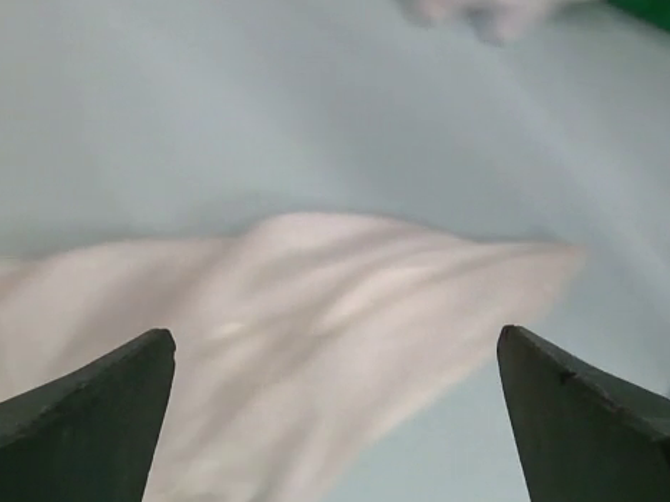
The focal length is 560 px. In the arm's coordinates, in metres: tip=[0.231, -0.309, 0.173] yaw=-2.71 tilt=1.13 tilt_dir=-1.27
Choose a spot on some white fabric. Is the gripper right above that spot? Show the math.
White fabric: at (322, 326)
Spot straight below the gripper: (263, 370)
Gap right in the picture ≈ 0.031 m
Gap up in the picture ≈ 0.023 m
Picture right, in the arm's axes = (cos(yaw), sin(yaw)) = (cos(-2.71), sin(-2.71)) = (-0.908, -0.418)
Picture up, in the arm's axes = (-sin(yaw), cos(yaw)) = (0.418, -0.908)
Move = gap right × picture right + gap up × picture up = 0.031 × (-0.908, -0.418) + 0.023 × (0.418, -0.908) = (-0.019, -0.034) m
New position = tip + move = (0.231, -0.309) + (-0.019, -0.034) = (0.212, -0.343) m
Distance to move = √((-0.019)² + (-0.034)²) = 0.039 m
Lined up (within 0.02 m)? 0.039 ≥ 0.02, so no
